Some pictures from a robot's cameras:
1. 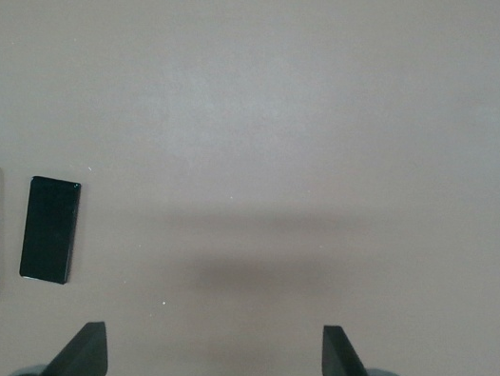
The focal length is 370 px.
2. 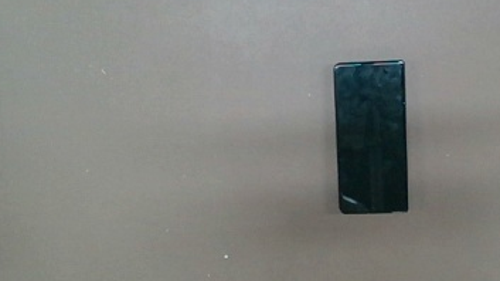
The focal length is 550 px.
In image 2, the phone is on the right.
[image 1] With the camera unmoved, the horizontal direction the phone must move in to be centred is right.
